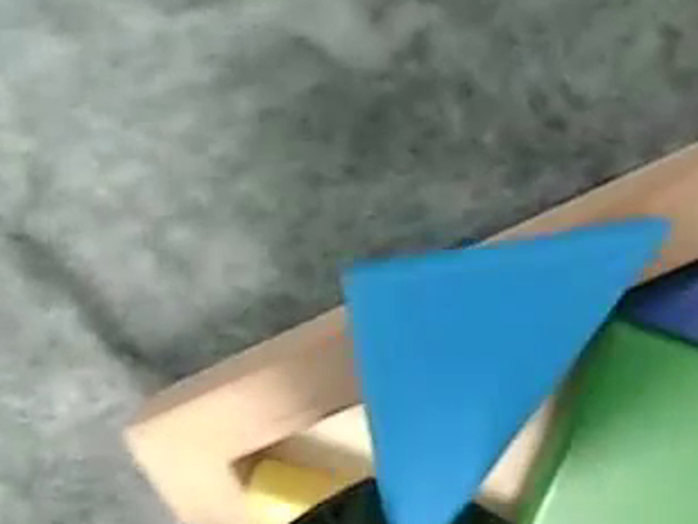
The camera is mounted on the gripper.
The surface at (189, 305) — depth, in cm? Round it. 14
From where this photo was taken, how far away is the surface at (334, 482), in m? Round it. 0.14
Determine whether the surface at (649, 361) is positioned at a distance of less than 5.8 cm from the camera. No
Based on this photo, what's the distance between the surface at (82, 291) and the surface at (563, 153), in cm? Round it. 7
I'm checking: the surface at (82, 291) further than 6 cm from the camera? Yes
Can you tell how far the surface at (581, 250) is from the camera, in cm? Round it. 10
